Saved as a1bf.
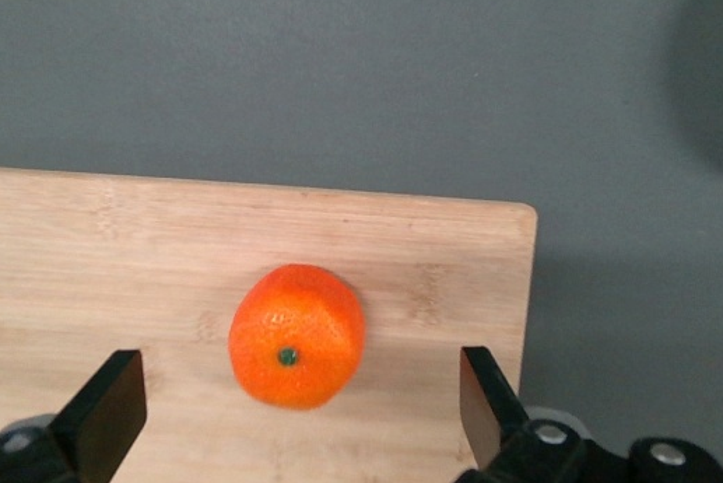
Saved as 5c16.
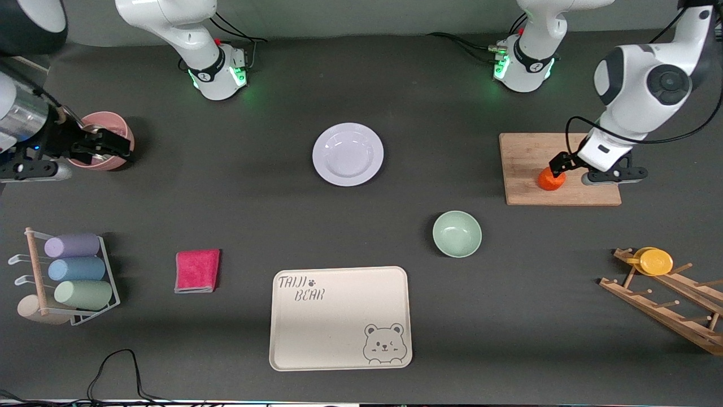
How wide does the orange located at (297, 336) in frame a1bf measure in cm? I'd estimate 6.6 cm.
